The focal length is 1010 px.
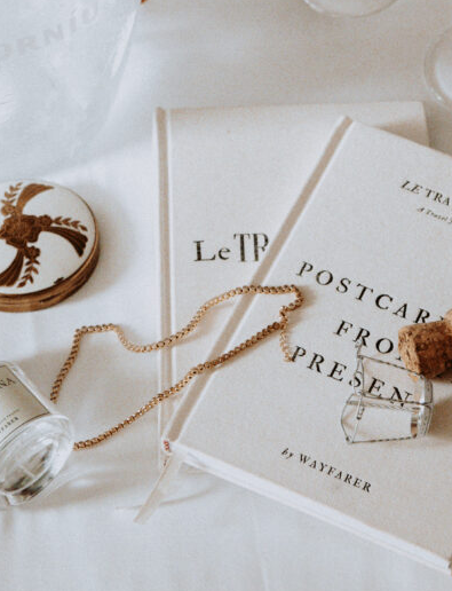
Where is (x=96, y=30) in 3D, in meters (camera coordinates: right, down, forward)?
(-0.09, -0.18, 0.69)

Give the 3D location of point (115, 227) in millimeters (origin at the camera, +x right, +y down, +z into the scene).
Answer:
(-81, -50, 744)

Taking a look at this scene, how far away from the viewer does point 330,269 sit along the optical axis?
69 cm

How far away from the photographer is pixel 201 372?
67 cm

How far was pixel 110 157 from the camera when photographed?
77 cm

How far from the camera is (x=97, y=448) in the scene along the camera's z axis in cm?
67

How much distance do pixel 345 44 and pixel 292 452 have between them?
346 mm

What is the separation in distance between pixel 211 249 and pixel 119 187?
3.8 inches

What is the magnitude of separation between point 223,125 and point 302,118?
6cm

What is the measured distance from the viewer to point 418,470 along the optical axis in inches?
24.5

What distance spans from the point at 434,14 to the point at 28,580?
0.52 meters

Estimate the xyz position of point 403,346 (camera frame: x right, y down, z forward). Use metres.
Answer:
(0.11, 0.03, 0.64)

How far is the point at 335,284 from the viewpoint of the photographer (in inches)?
27.1

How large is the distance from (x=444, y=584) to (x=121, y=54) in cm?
43

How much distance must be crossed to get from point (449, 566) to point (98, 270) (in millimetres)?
312

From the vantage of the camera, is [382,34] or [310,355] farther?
[382,34]

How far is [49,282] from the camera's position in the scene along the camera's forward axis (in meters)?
0.70

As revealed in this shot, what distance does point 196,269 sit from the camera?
2.32ft

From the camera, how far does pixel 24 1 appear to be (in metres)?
0.62

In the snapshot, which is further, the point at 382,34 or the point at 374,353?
the point at 382,34

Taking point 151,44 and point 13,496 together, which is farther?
point 151,44
